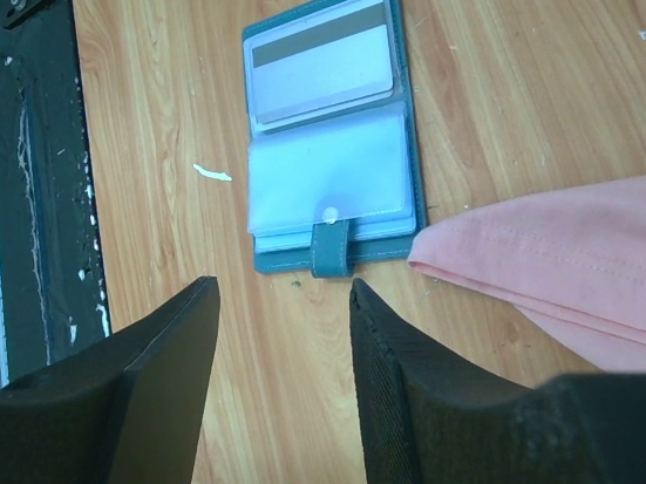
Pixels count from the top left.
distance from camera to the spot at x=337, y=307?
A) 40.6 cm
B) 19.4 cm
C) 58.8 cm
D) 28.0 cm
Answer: D
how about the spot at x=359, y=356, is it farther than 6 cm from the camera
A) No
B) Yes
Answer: B
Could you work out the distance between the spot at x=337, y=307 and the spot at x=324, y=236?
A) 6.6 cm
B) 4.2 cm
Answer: B
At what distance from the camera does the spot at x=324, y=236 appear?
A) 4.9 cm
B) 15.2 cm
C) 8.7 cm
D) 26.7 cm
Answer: D
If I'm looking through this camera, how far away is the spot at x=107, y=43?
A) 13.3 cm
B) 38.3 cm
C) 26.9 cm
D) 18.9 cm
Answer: B
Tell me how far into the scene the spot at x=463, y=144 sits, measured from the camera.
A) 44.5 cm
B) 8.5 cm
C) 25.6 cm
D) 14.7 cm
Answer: C
